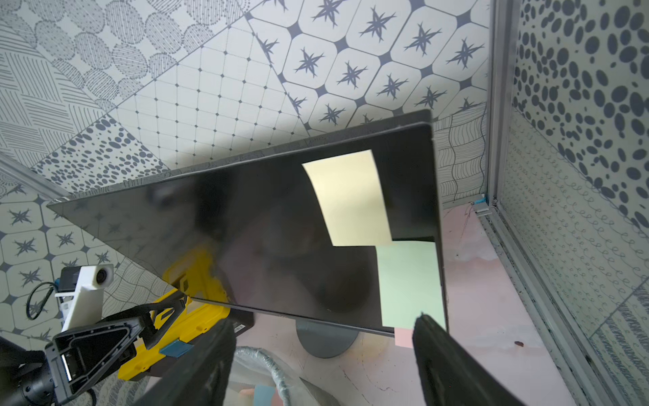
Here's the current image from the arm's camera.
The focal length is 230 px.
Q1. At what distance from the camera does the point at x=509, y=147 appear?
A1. 51.3 cm

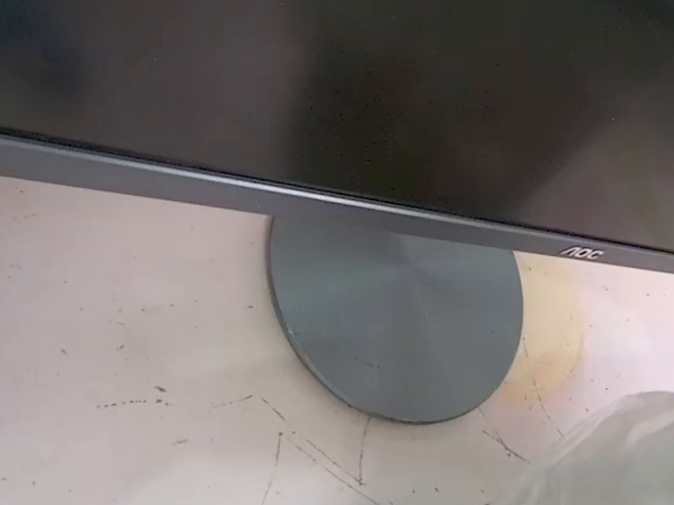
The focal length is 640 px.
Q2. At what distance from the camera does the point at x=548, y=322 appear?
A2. 49.8 cm

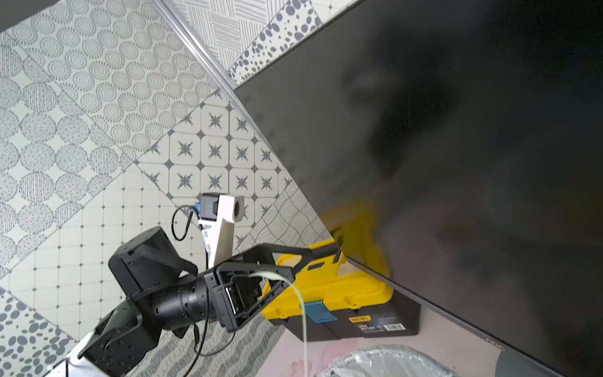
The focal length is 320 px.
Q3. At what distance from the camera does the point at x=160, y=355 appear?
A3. 79.4 cm

